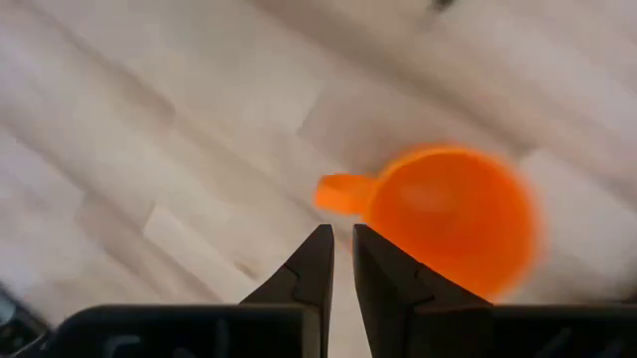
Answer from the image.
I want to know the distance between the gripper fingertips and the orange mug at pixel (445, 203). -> From the end effector fingertips to the orange mug at pixel (445, 203) it is 168 mm.
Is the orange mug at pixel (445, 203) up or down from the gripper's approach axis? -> For pointing at the orange mug at pixel (445, 203), the required vertical shift in the end effector's frame is down.
